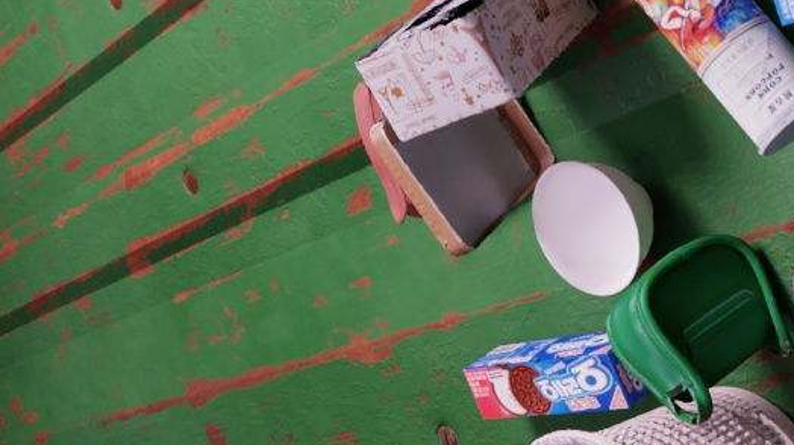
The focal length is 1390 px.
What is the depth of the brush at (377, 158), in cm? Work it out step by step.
Edges: (355, 85), (404, 220)
Physical size parallel to the image plane ≈ 14.0 cm
Size in pixels = √((404 − 355)² + (220 − 85)²) = 144 px
Depth = focal length × physical size / size in pixels = 1390 × 14.0 / 144 = 135.1 cm
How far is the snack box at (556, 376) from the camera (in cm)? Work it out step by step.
Edges: (473, 399), (641, 383)
Physical size parallel to the image plane ≈ 15.6 cm
Size in pixels = √((641 − 473)² + (399 − 383)²) = 169 px
Depth = focal length × physical size / size in pixels = 1390 × 15.6 / 169 = 128.3 cm
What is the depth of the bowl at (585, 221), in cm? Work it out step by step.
Edges: (592, 162), (592, 295)
Physical size parallel to the image plane ≈ 11.3 cm
Size in pixels = 295 − 162 = 133 px
Depth = focal length × physical size / size in pixels = 1390 × 11.3 / 133 = 118.1 cm
